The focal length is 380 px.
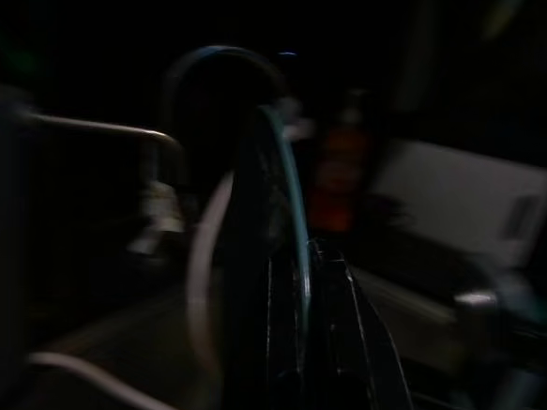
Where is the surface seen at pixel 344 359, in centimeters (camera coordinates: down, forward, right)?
(2.7, 6.5, 1.2)

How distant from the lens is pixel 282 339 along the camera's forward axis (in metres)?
0.069

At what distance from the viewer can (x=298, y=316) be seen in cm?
7.4

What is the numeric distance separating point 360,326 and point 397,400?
0.045ft

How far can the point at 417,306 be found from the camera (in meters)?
0.641

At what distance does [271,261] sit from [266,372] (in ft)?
0.090

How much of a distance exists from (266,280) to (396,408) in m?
0.034

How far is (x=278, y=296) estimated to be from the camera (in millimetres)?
77

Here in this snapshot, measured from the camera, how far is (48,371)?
0.382m

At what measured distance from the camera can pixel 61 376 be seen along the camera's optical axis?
0.383 metres

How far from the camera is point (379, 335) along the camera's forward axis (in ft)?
0.232

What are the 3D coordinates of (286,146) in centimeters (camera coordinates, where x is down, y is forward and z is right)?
(-1.7, 11.4, 0.4)

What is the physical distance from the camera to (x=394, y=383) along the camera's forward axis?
0.209 ft

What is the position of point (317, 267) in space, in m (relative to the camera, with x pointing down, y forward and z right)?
(0.014, 0.086, 0.010)

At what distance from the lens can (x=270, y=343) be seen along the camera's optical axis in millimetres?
68
